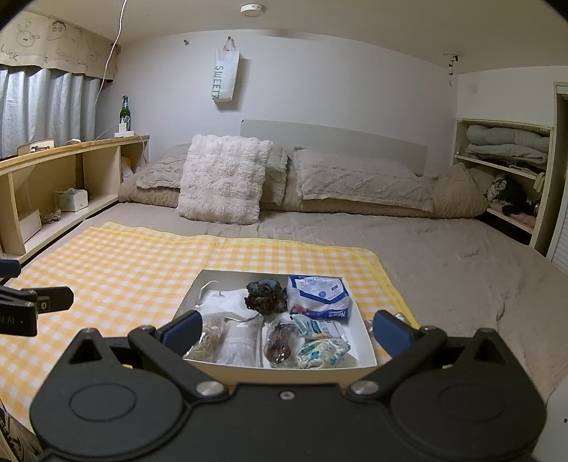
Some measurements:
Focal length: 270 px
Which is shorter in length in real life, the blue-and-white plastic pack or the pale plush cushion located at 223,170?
the blue-and-white plastic pack
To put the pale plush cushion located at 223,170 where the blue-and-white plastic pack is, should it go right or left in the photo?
right
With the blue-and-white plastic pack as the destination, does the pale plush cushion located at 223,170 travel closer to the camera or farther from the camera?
closer
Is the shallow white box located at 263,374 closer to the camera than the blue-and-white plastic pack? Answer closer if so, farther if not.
closer
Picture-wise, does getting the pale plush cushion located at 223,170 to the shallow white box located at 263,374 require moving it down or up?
down
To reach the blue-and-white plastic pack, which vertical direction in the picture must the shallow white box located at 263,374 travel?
up
